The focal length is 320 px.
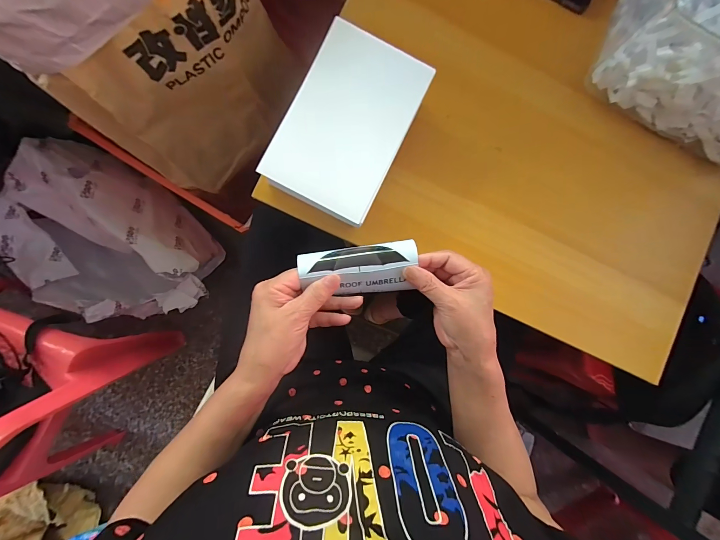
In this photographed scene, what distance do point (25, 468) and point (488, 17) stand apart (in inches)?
41.37

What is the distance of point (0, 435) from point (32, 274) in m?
0.49

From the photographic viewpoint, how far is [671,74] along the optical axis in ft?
1.18

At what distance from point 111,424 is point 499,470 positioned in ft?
3.43

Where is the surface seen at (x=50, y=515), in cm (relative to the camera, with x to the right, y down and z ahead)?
(-69.7, 55.5, 71.7)

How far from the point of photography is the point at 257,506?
0.21m

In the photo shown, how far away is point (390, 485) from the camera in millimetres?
236

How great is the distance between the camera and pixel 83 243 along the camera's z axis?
825 mm

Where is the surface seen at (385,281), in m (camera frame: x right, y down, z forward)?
(0.026, 0.011, 0.324)

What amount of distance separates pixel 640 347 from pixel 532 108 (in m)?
0.36

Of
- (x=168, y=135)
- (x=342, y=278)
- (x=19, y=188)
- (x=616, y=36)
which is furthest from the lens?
(x=19, y=188)

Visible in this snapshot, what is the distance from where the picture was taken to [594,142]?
17.32 inches

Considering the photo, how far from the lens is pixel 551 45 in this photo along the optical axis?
419mm

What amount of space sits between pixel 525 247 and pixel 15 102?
107.0 cm

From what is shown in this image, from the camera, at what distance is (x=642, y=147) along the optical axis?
0.45 metres

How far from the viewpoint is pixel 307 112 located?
0.34 m

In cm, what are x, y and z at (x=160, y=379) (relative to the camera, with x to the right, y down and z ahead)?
(-56.0, 30.7, 89.3)

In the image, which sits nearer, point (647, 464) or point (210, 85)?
point (210, 85)

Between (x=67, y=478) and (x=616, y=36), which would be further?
(x=67, y=478)

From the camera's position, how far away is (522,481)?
1.152 ft

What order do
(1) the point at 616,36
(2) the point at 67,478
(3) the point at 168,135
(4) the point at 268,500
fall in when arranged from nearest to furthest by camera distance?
1. (4) the point at 268,500
2. (1) the point at 616,36
3. (3) the point at 168,135
4. (2) the point at 67,478

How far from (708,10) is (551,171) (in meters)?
0.20
